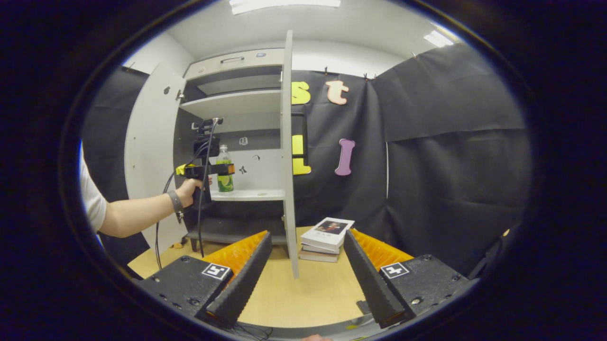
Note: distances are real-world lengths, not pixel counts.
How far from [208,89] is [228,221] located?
0.852 meters

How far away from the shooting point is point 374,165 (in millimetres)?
1067

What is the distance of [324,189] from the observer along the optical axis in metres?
1.066

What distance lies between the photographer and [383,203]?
1103 millimetres

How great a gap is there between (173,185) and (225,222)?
0.388 metres

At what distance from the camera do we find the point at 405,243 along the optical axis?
33.49 inches

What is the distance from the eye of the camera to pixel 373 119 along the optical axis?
1.030 meters

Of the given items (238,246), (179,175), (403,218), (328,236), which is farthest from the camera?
(403,218)

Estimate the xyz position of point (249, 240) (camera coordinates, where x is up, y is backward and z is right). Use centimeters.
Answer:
(-7.1, -12.5, -5.2)

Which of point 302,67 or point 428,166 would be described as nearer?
point 428,166

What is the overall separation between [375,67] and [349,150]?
1.139 m

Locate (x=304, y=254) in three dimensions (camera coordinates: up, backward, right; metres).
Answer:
(-0.450, -0.653, 0.001)

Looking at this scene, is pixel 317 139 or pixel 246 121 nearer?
pixel 246 121

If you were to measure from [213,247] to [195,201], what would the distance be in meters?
0.557

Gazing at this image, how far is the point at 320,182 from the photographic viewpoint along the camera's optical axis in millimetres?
1049

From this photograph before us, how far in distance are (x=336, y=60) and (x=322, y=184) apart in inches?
52.17

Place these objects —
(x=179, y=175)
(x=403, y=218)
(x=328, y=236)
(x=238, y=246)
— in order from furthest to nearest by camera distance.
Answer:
(x=403, y=218) > (x=328, y=236) > (x=179, y=175) > (x=238, y=246)

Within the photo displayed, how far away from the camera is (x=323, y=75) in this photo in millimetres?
1012

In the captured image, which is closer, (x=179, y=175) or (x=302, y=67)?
(x=179, y=175)

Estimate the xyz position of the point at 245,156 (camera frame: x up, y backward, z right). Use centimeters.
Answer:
(10.8, -74.8, -30.4)

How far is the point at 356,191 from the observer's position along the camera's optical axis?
109.4cm

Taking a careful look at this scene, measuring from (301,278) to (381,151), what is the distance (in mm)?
1076

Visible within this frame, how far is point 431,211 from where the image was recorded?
0.676 meters
